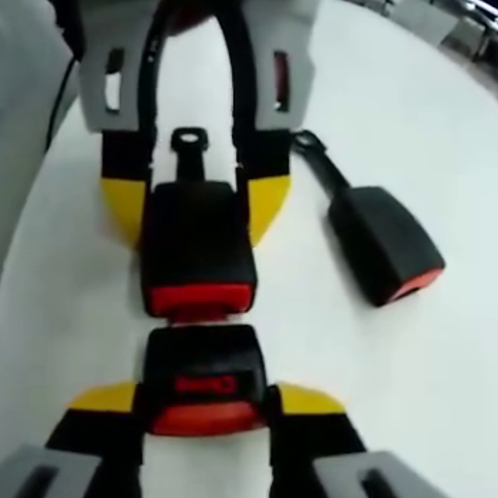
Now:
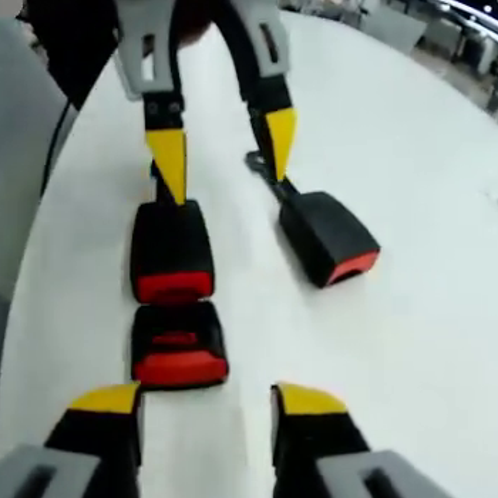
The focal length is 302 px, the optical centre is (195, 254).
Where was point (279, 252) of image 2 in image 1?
[329, 257]
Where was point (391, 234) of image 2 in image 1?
[444, 243]
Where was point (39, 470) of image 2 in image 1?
on the gripper
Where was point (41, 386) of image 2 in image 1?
[28, 413]
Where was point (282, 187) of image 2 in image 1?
[331, 175]
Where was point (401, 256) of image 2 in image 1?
[455, 268]
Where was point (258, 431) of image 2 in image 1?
hidden
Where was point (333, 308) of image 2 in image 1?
[388, 330]
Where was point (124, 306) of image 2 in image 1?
[135, 318]
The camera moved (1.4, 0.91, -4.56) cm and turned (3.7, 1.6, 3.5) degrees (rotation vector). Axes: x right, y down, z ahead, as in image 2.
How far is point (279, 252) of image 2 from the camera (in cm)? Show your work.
In image 1: (329, 257)
Lens distortion: too large to triangulate
Depth by eye ≈ 21.3 cm
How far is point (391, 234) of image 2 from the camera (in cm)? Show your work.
In image 1: (444, 243)
Lens distortion: too large to triangulate
Depth by eye ≈ 22.8 cm
